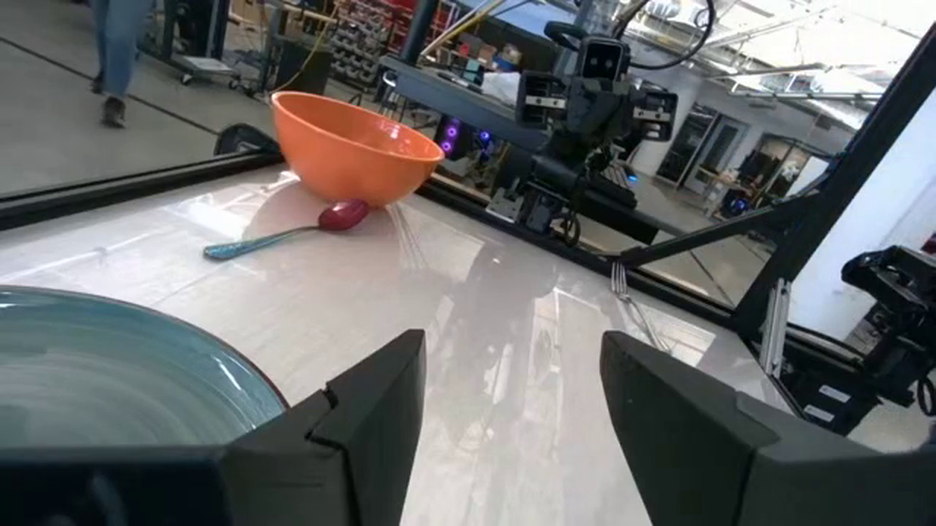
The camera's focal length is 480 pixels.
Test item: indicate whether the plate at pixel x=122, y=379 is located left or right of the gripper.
left
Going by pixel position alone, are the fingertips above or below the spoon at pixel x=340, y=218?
below
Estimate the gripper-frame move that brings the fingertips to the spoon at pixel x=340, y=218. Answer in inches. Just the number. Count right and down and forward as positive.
[-5.5, 2.2, 13.9]
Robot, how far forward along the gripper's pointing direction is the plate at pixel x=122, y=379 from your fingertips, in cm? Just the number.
10.2
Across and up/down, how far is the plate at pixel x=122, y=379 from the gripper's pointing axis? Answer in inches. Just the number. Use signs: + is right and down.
[-7.2, 3.0]
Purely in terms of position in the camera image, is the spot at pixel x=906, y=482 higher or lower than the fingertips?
lower
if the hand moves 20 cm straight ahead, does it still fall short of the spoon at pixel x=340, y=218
yes
